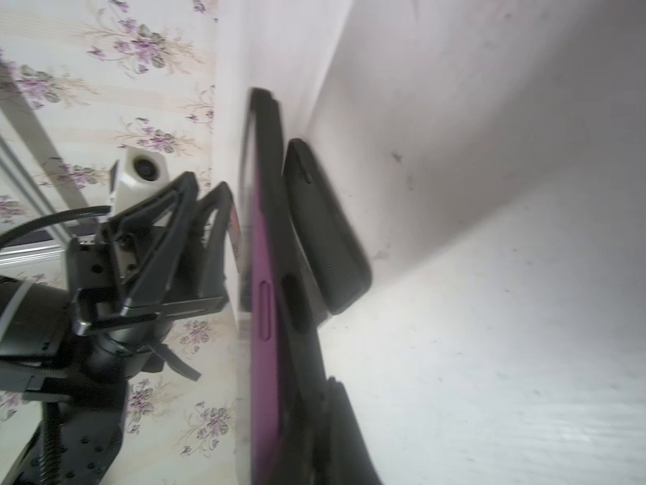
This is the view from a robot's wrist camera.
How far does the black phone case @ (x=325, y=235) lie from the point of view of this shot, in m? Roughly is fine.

0.24 m.

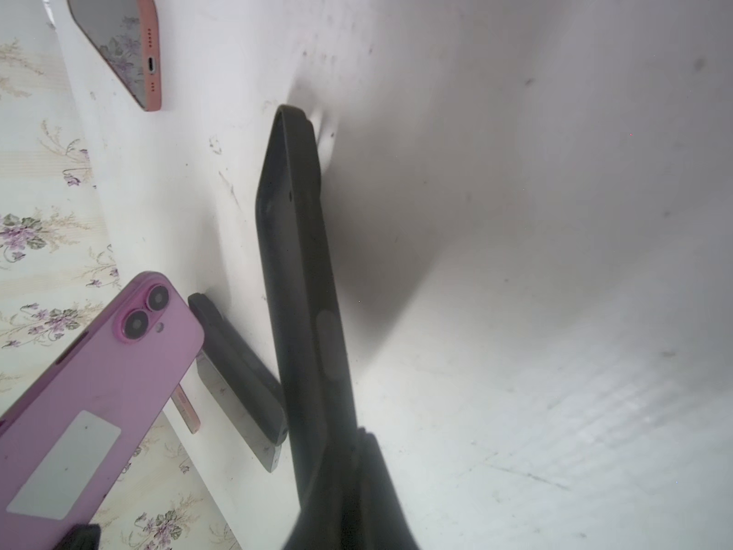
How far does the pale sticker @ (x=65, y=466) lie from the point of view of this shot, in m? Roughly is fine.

0.14 m.

